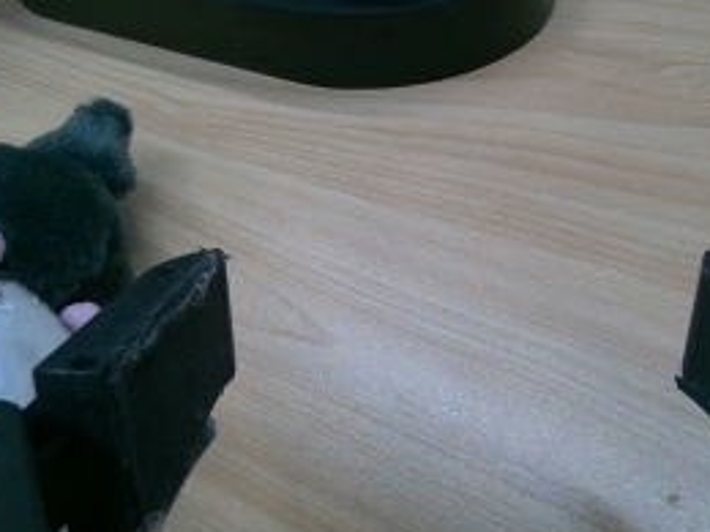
**Question:** Which is farther away in this picture, the point at (75, 64) or the point at (23, 350)?
[A] the point at (23, 350) [B] the point at (75, 64)
**Answer:** B

**Question:** Which is farther away in this picture, the point at (350, 137) or the point at (539, 301)?
[A] the point at (539, 301) [B] the point at (350, 137)
**Answer:** B

**Question:** Which is farther away in this picture, the point at (301, 53) or the point at (350, 208)?
[A] the point at (350, 208) [B] the point at (301, 53)
**Answer:** B

**Question:** What depth would a depth sensor at the camera report for the point at (449, 107)?
[A] 0.112 m [B] 0.206 m [C] 0.380 m [D] 0.700 m
**Answer:** B

